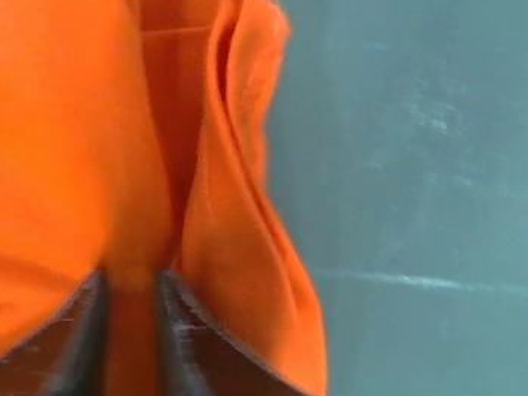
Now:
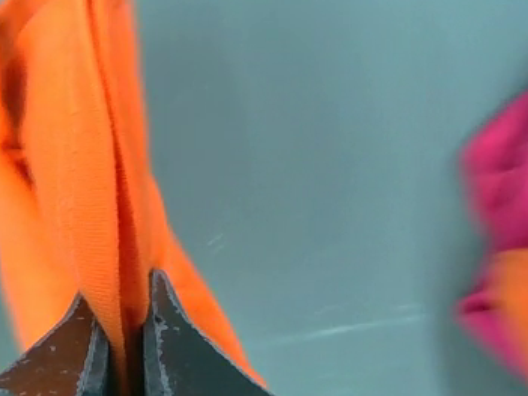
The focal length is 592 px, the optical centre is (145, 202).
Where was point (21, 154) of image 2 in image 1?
moved
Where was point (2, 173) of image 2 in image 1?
moved
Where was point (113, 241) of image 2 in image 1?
moved
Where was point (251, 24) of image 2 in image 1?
out of view
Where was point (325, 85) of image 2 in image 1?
out of view
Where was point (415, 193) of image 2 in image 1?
out of view
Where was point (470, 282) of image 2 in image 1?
out of view
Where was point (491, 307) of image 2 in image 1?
out of view
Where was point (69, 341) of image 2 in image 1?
on the gripper
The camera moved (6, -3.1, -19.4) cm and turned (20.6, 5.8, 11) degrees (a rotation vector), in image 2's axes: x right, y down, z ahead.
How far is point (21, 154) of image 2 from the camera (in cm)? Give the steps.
In image 1: it moved, so can't triangulate
Depth ≈ 15.0 cm
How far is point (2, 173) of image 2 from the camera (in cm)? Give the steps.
In image 1: it moved, so can't triangulate
Depth ≈ 15.1 cm
